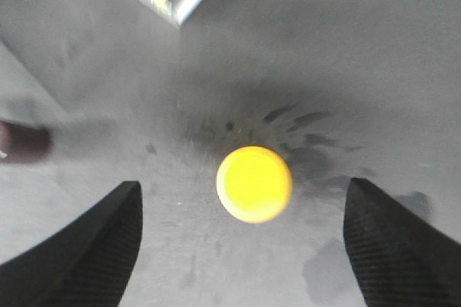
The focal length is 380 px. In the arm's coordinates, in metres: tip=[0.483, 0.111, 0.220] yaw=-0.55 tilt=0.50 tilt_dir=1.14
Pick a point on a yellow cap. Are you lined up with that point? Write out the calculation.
Yellow cap: pixel (253, 175)
Spot straight below the gripper: (249, 189)
Error right in the image ≈ 0.001 m
Error up in the image ≈ 0.008 m
Image right, in the arm's axes = (cos(yaw), sin(yaw)) = (cos(-0.55), sin(-0.55)) = (0.853, -0.523)
Image up, in the arm's axes = (-sin(yaw), cos(yaw)) = (0.523, 0.853)
Move = error right · image right + error up · image up = 0.001 · (0.853, -0.523) + 0.008 · (0.523, 0.853) = (0.005, 0.006) m
Target = tip + move = (0.483, 0.111) + (0.005, 0.006) = (0.488, 0.117) m
Distance to move = √(0.005² + 0.006²) = 0.008 m
Lined up (within 0.02 m)? 0.008 < 0.02, so yes
